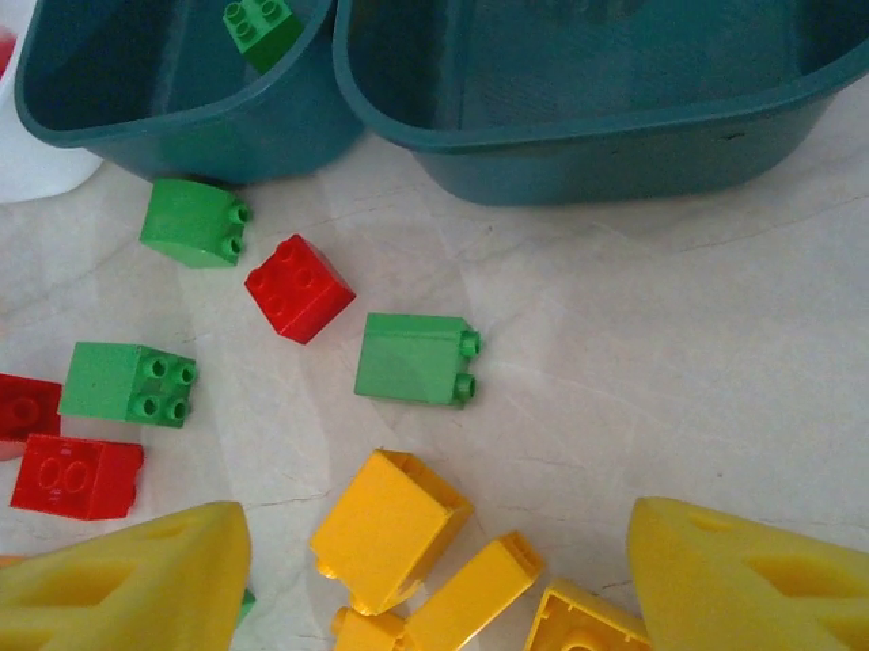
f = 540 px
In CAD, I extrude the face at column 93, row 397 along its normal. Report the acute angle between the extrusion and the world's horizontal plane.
89 deg
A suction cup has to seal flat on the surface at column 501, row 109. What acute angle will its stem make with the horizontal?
88 deg
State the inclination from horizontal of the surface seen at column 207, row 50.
2 deg
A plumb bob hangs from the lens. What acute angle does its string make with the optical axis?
24 deg
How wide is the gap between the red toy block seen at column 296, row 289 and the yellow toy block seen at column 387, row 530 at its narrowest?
0.065 m
